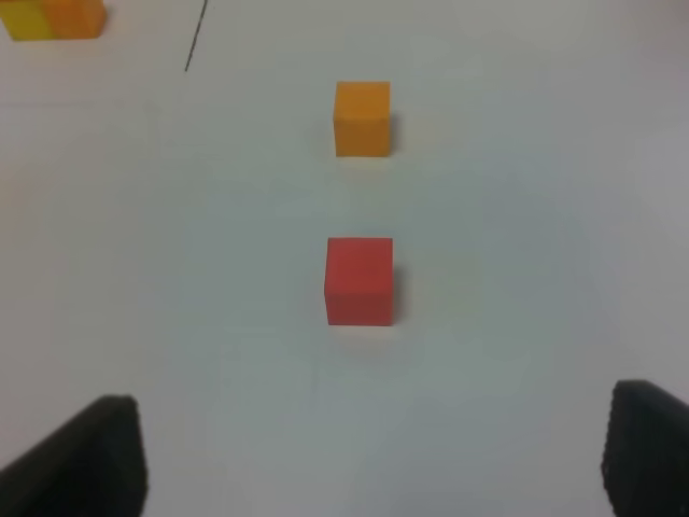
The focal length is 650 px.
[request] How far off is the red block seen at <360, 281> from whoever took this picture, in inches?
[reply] 15.3 inches
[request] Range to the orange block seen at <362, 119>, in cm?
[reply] 47.5 centimetres
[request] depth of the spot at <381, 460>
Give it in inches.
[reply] 14.3 inches
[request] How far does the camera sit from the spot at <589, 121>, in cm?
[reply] 52.1 centimetres
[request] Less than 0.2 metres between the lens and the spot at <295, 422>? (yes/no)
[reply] no
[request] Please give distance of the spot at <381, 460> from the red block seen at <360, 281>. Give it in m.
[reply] 0.103 metres
